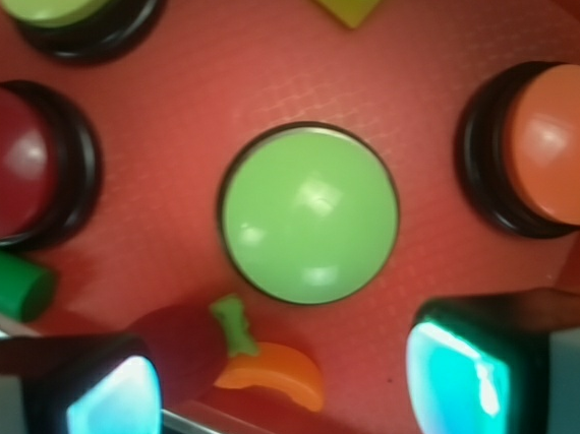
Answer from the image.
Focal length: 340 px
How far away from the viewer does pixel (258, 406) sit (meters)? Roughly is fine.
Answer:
about 0.17 m
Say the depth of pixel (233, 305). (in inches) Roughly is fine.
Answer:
about 6 in
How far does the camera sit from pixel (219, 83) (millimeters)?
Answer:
about 162 mm
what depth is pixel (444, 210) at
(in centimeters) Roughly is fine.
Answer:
about 17 cm
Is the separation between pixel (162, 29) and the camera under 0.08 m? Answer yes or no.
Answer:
no
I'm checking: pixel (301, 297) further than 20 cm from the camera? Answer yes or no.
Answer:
no
